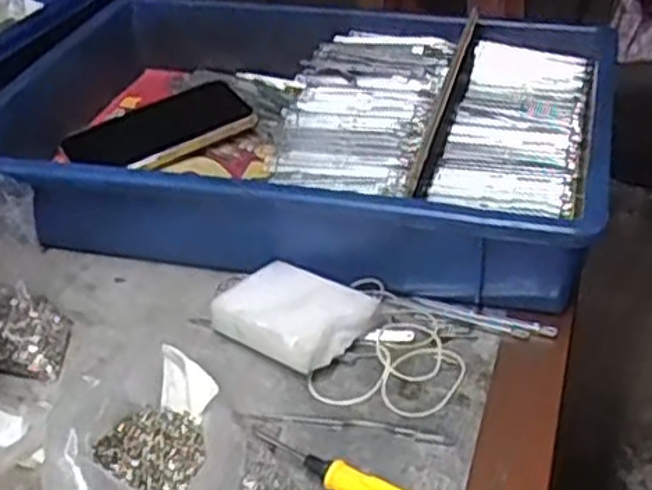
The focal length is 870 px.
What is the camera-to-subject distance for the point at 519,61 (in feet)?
2.172

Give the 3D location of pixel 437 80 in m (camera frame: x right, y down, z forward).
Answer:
(0.084, -0.124, 0.655)

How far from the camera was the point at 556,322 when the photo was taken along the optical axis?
509 mm

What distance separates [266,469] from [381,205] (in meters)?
0.159

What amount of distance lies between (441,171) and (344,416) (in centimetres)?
17.8

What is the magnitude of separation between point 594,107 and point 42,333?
0.409 metres

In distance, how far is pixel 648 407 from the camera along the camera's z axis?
1.249m

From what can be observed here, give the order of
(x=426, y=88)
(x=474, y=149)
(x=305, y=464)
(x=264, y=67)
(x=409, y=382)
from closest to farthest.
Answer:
(x=305, y=464), (x=409, y=382), (x=474, y=149), (x=426, y=88), (x=264, y=67)

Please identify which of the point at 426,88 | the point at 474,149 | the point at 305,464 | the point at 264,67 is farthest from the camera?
the point at 264,67

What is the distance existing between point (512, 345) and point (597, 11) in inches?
67.86

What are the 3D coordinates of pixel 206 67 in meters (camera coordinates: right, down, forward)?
(-0.104, -0.155, 0.766)

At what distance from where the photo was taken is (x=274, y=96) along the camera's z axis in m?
0.731

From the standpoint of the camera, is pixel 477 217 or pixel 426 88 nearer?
pixel 477 217

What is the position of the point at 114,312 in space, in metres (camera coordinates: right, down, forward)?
(-0.131, 0.042, 0.543)

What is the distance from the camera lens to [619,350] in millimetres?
1284

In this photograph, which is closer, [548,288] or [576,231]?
[576,231]

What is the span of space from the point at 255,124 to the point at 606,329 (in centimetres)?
80.7

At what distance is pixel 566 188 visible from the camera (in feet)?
1.743

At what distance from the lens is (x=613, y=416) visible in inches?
48.26

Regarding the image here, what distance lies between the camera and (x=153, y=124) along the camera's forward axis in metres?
0.754

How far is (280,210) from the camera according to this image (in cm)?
51.9

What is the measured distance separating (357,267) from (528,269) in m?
0.105

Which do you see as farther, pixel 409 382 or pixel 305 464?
pixel 409 382
